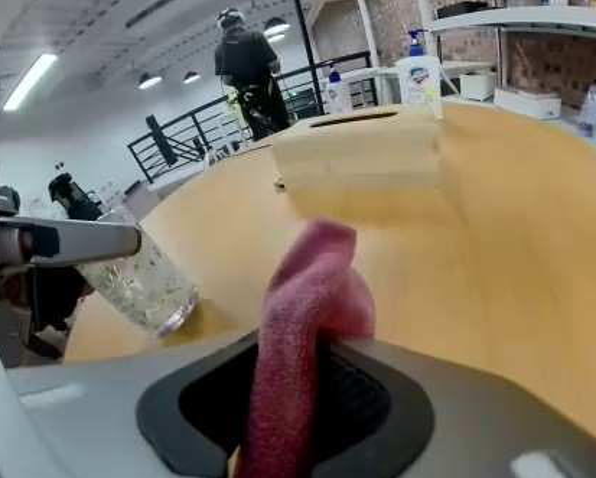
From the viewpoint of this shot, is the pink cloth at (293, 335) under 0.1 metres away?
yes
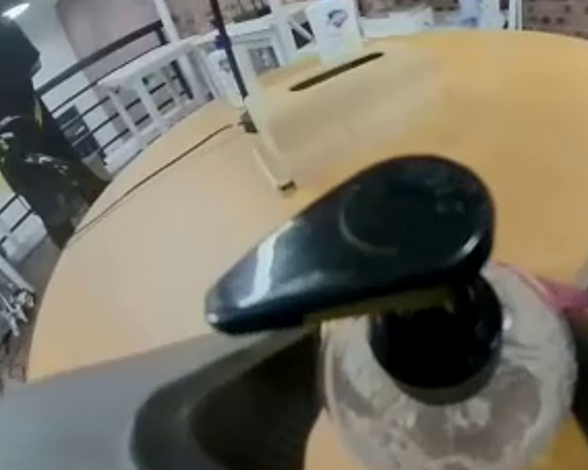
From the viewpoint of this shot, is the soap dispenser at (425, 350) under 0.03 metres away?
no
